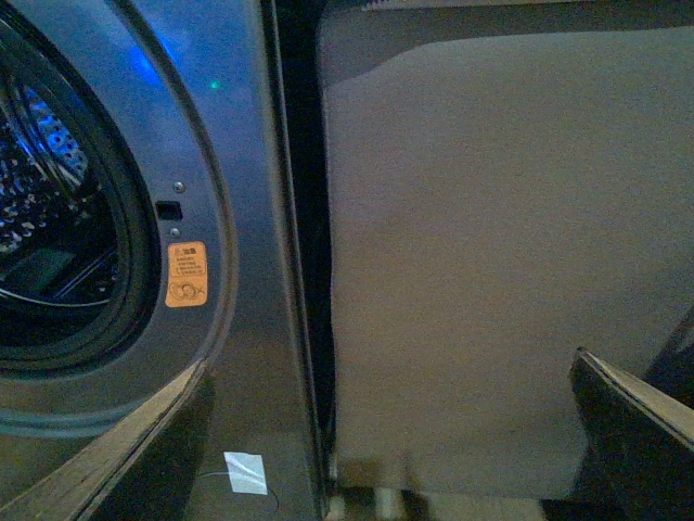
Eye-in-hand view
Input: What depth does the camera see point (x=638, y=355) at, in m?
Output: 0.382 meters
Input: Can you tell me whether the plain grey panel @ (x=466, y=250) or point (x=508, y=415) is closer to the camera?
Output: the plain grey panel @ (x=466, y=250)
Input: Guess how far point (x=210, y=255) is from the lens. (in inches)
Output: 13.2 inches
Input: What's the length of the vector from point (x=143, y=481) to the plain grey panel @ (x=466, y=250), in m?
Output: 0.295 meters
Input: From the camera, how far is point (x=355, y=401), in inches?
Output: 17.5 inches
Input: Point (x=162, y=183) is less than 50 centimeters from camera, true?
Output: yes
